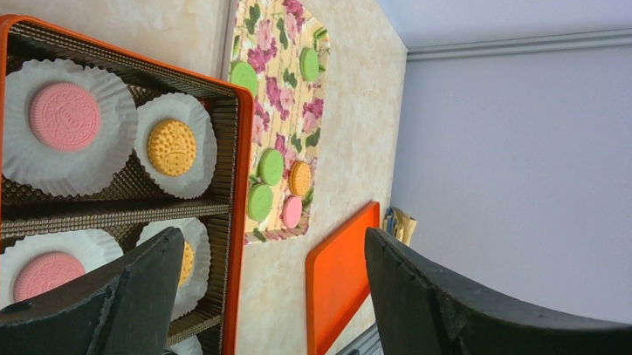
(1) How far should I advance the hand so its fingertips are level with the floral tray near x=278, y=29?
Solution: About 36 cm, forward only.
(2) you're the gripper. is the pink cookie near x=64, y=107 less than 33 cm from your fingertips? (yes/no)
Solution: yes
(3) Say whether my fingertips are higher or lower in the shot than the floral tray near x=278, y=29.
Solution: The fingertips are lower in the shot.
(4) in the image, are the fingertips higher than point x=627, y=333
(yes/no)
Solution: Yes.
